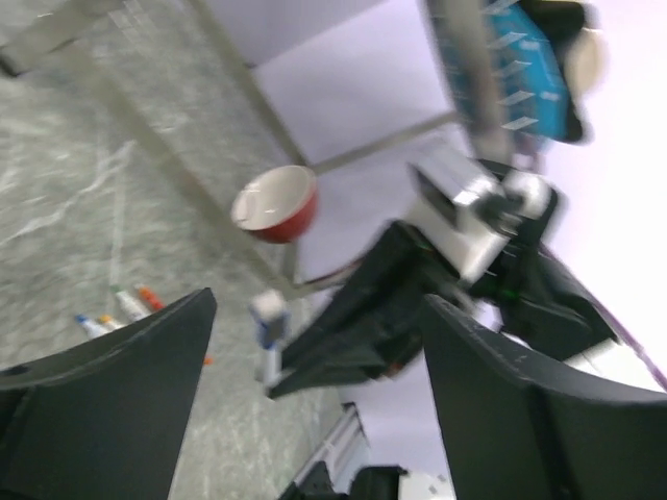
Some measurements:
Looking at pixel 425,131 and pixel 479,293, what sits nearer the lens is pixel 479,293.
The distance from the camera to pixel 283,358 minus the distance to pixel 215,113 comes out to -38.4 centimeters.
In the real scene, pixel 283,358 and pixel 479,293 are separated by 15.8 centimeters, point to point.
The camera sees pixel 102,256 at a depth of 37.0 centimeters.
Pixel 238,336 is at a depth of 52.2 centimeters.
